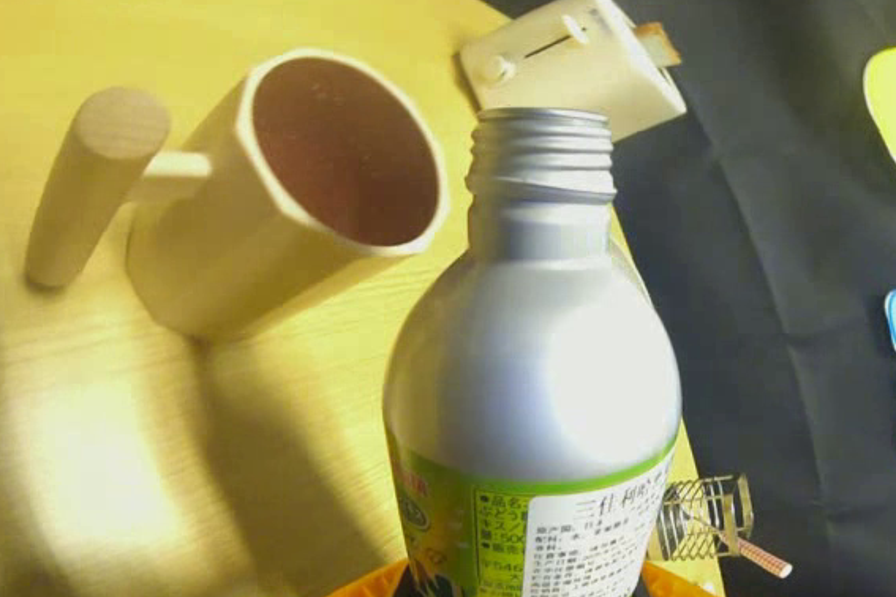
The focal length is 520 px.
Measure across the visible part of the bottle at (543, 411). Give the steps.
Actual size ≈ 5.5 cm
Endpoints: (384, 411), (681, 411)
Apparent size = 681 - 384 = 297 px
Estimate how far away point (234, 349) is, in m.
0.22
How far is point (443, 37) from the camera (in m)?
0.46
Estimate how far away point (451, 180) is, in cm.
38.9
